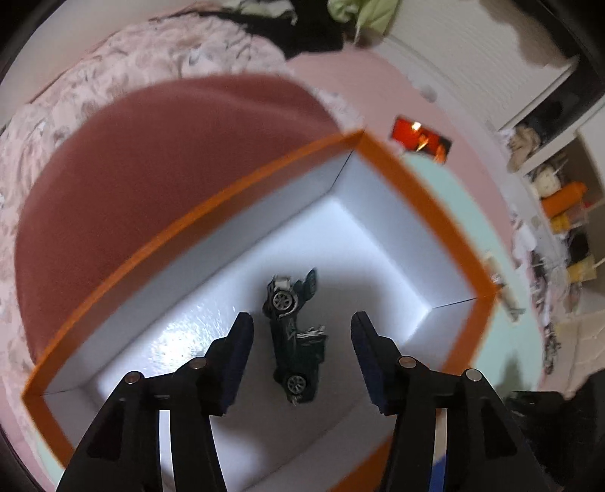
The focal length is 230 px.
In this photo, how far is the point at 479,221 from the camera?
0.665 ft

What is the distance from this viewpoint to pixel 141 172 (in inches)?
3.65

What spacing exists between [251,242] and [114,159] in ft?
0.314

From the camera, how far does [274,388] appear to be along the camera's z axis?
4.50 inches

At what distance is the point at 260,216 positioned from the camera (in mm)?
113

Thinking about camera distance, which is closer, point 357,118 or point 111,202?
point 111,202

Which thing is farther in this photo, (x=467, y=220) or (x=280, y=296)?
(x=467, y=220)

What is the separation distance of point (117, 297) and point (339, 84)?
2.017 feet

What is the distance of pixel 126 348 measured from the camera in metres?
0.099

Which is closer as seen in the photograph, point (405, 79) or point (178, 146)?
point (178, 146)

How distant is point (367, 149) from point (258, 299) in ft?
0.345

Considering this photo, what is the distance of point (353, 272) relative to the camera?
0.147m

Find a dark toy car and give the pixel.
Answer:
[295,333]

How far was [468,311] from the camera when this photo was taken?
0.110 meters

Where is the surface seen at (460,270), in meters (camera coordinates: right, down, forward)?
(0.093, 0.007, 0.114)

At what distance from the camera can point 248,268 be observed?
13.2 cm

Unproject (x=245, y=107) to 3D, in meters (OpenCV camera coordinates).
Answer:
(-0.035, -0.093, 0.120)

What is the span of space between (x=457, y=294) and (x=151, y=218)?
177 mm
